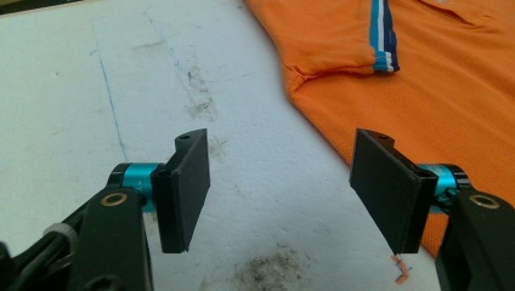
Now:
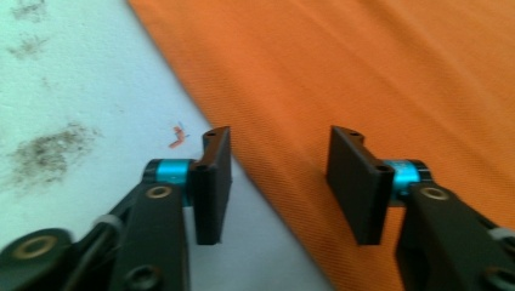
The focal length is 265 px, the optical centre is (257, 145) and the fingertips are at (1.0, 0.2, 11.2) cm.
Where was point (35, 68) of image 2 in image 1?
[224, 173]
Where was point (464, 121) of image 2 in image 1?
out of view
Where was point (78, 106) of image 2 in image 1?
[280, 221]
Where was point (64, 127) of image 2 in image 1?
[274, 248]
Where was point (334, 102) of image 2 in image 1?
out of view
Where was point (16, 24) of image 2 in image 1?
[194, 124]
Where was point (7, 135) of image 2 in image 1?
[220, 253]
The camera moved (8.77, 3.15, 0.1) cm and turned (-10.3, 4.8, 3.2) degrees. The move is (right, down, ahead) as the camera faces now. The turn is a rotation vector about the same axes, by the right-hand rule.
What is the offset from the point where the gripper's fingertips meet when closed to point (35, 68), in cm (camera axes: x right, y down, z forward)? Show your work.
Same point in image 1: (224, 173)
Lens distortion: small
With the camera's turn undone = (224, 173) rotated by (10.3, -4.8, -3.2) degrees = (202, 128)
Disparity in x = 202 − 35 = 167 px
Pixels from centre = 202 − 257 = -55 px
Depth = (focal length × move right − pixels from centre × move ahead) ÷ disparity = (265 × 8.77 − (-55) × 0.1) ÷ 167 = (2324.05 − (-5.5)) ÷ 167 = 2329.55 ÷ 167 = 13.9 cm
Right of the camera ≈ -11.8 cm
Down from the camera ≈ -4.1 cm
Offset = (right, down, depth) − fingertips = (-11.8, -4.1, 13.9) − (1.0, 0.2, 11.2) = (-12.8, -4.3, 2.7) cm
Would the fingertips close on that exact spot? no
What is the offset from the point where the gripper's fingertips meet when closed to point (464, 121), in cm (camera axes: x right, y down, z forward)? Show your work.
Same point in image 1: out of view, so can't triangulate
Estimated depth ≈ 12.9 cm
Right of the camera = (x − centre x) × depth ÷ focal length = (464 − 257) × 12.9 ÷ 265 = 10.1 cm
Down from the camera = (y − centre y) × depth ÷ focal length = (121 − 145) × 12.9 ÷ 265 = -1.2 cm
Offset = (right, down, depth) − fingertips = (10.1, -1.2, 12.9) − (1.0, 0.2, 11.2) = (9.1, -1.4, 1.7) cm
Would the fingertips close on that exact spot? no
